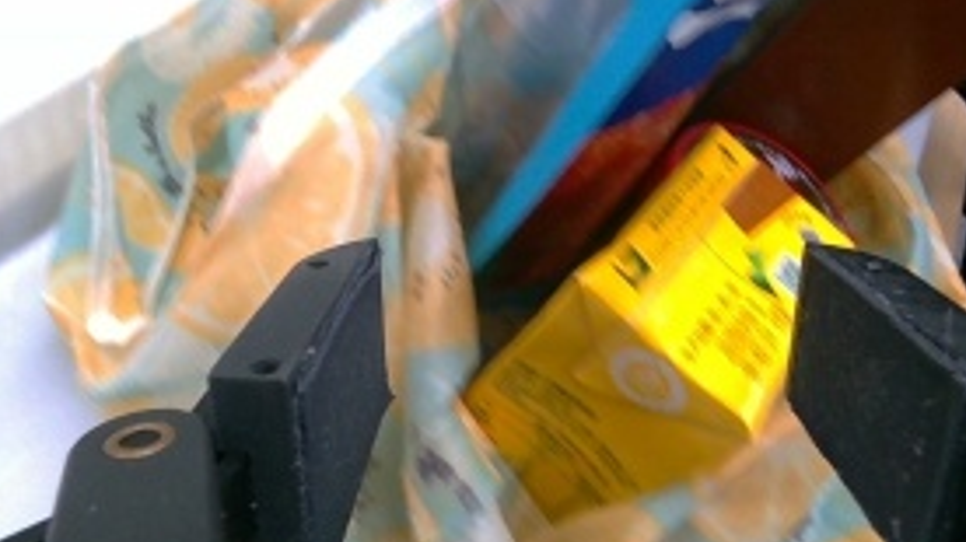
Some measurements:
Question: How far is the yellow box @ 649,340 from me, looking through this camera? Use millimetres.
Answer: ~128 mm

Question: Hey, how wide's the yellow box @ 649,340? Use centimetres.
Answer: ~4.0 cm

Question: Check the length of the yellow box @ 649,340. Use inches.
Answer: ~3.5 in

